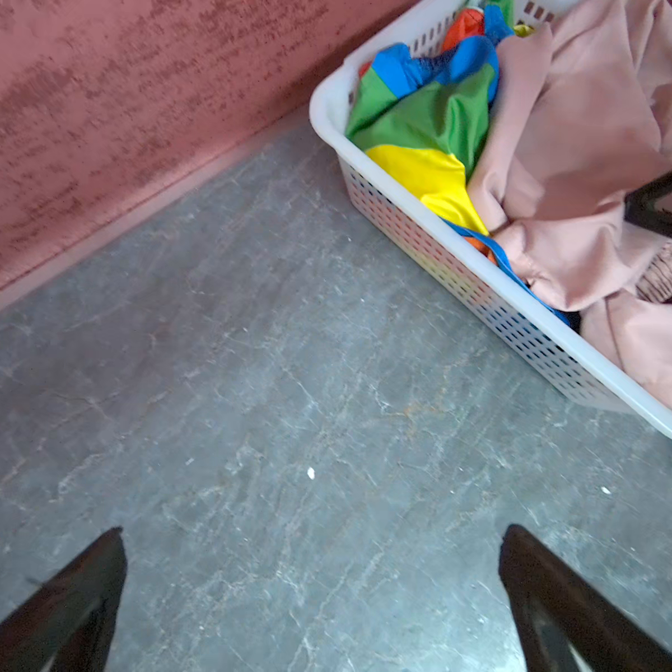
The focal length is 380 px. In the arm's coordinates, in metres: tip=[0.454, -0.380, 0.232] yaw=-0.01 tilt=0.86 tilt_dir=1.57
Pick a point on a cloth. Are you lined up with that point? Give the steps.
Cloth: at (614, 101)
Spot straight below the gripper: (312, 519)
Error right in the picture ≈ 0.235 m
Error up in the picture ≈ 0.277 m
Picture right, in the arm's axes = (cos(yaw), sin(yaw)) = (cos(-0.01), sin(-0.01)) = (1.000, -0.010)
Picture up, in the arm's axes = (-sin(yaw), cos(yaw)) = (0.010, 1.000)
Move = error right * picture right + error up * picture up = 0.235 * (1.000, -0.010) + 0.277 * (0.010, 1.000) = (0.238, 0.275) m
New position = tip + move = (0.454, -0.380) + (0.238, 0.275) = (0.692, -0.105) m
Distance to move = sqrt(0.238^2 + 0.275^2) = 0.364 m
Lined up (within 0.02 m)? 0.364 >= 0.02, so no
